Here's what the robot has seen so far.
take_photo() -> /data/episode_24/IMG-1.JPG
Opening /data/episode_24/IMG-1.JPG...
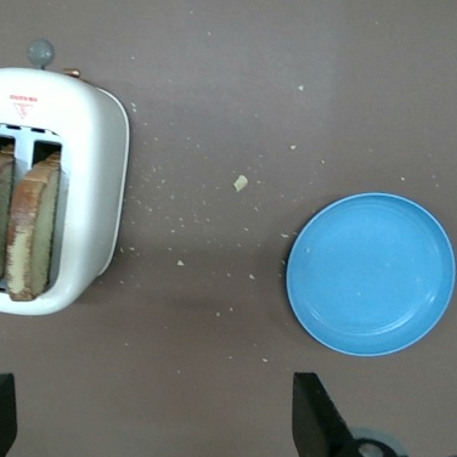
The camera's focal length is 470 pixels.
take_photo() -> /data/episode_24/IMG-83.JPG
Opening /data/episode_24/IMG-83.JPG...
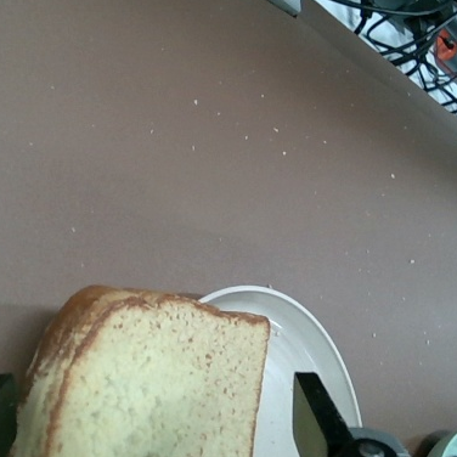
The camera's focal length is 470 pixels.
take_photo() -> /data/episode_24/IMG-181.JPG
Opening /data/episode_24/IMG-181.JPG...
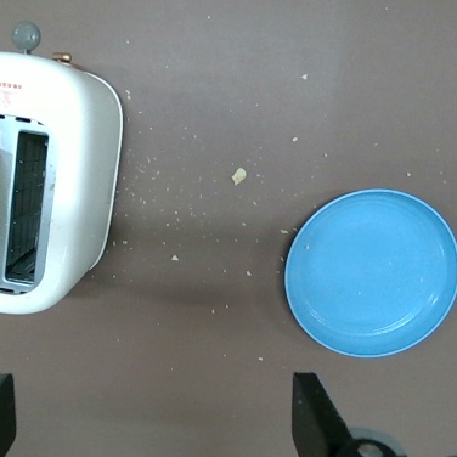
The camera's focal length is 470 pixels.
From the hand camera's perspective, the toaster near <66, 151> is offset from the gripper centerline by 8.6 centimetres up.
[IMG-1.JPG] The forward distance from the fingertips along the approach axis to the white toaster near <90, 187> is 25.7 centimetres.
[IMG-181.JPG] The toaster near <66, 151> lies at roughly 38.2 centimetres from the camera.
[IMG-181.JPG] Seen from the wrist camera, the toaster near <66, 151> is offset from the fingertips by 8.6 centimetres to the left.
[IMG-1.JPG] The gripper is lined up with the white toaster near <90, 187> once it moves 7.4 centimetres to the left and 5.5 centimetres up.
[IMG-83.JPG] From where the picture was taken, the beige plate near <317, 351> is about 31.3 centimetres away.
